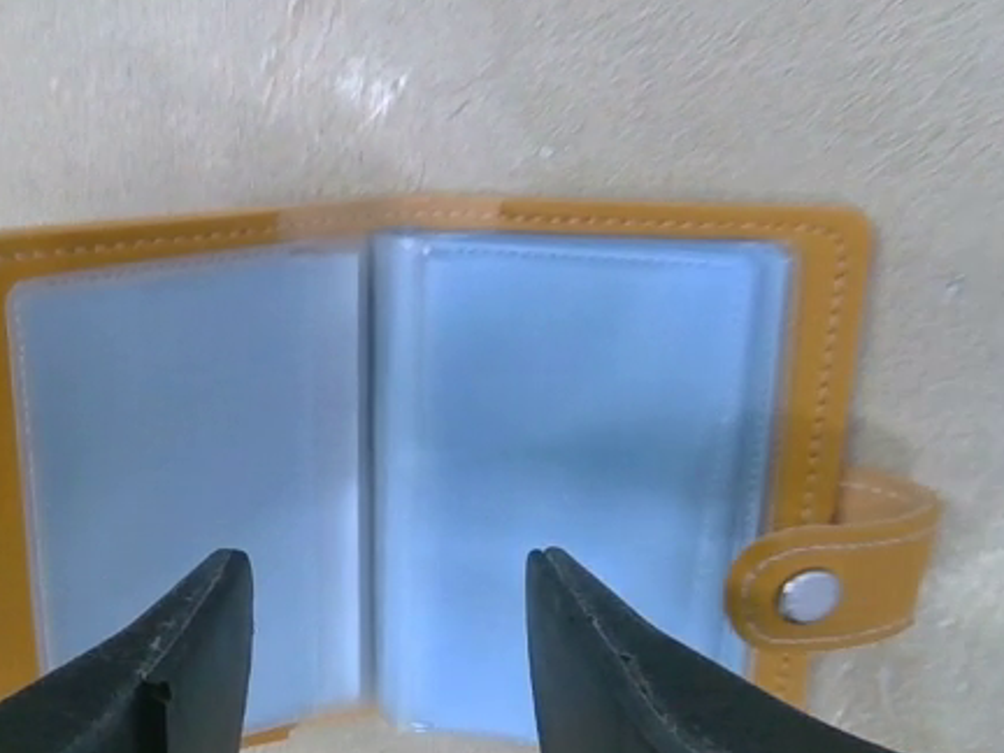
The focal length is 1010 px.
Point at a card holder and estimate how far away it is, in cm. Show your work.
Pixel: (382, 331)
Opposite edges: (400, 201), (446, 727)
Size in the image = √((446 - 400)² + (727 - 201)²) = 528 px
Physical size ≈ 10.1 cm
Depth = focal length · physical size / size in the image = 1010 · 10.1 / 528 = 19.3 cm
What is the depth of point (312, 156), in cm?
18.0
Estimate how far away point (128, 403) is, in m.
0.14
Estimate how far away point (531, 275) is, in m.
0.17
